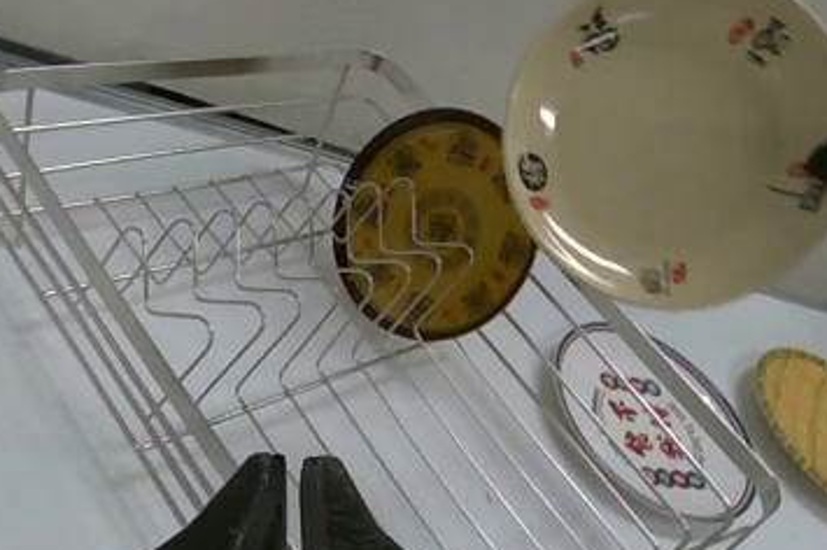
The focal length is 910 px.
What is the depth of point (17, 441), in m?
0.47
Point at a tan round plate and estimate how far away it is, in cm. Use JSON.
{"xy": [436, 252], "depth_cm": 59.8}
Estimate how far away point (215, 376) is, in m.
0.54
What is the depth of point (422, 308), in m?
0.60
